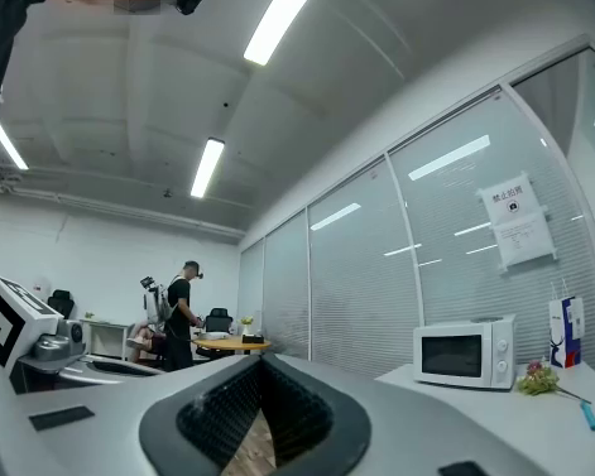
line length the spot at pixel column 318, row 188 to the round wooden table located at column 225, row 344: 7 feet
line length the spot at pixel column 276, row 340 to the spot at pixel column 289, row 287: 2 feet
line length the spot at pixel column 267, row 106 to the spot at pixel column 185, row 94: 4 feet
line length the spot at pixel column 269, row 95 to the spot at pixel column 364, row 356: 10 feet
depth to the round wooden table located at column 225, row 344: 6 feet
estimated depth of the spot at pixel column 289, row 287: 7 feet
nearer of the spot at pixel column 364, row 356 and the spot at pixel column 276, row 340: The spot at pixel column 364, row 356
